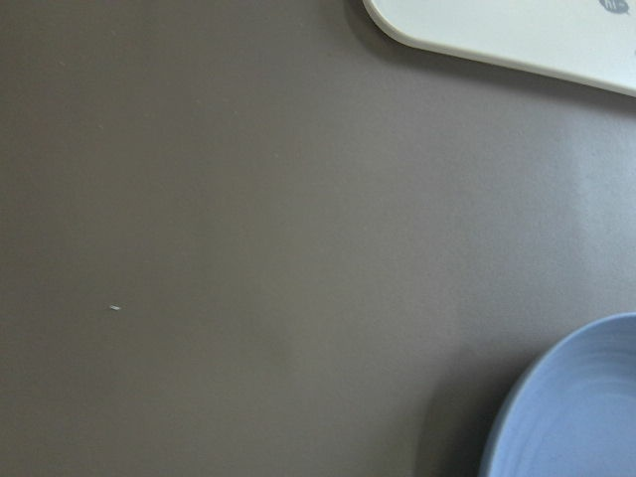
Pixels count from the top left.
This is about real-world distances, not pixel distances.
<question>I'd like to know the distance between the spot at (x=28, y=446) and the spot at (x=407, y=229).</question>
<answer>20.6 cm</answer>
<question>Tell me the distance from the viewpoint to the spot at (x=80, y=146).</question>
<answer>22.0 cm</answer>
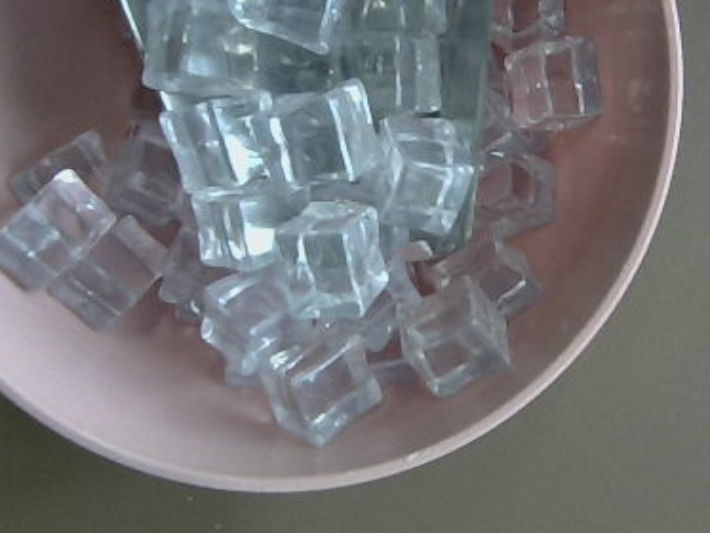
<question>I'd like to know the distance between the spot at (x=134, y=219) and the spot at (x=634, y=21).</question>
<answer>14.8 cm</answer>
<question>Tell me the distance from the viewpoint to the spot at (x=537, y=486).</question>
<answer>31.9 cm</answer>
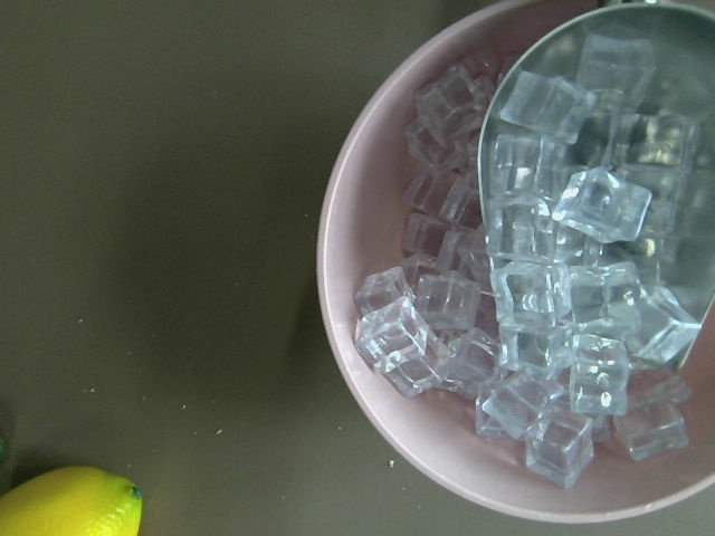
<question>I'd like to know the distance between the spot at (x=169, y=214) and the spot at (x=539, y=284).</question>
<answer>19.8 cm</answer>
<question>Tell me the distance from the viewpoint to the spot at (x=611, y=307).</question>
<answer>20.0 cm</answer>
